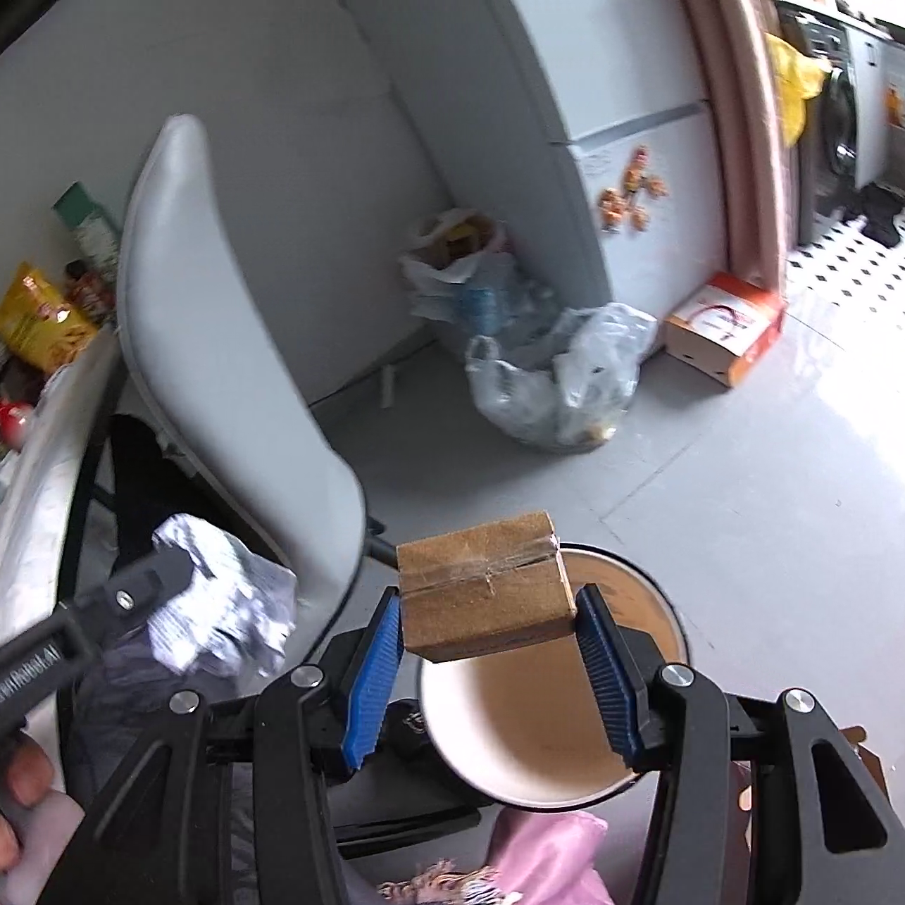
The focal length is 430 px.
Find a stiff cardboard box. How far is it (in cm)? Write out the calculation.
Location: (487, 587)
Opposite edges: (466, 529), (497, 652)
Apparent size = √((497 - 466)² + (652 - 529)²) = 127 px
Physical size ≈ 3.5 cm
Distance from the camera = focal length × physical size / apparent size = 430 × 3.5 / 127 = 11.9 cm
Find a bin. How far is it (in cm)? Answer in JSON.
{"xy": [553, 739], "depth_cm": 47.6}
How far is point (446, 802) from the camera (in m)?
0.648
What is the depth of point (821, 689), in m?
0.521
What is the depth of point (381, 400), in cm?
125.2
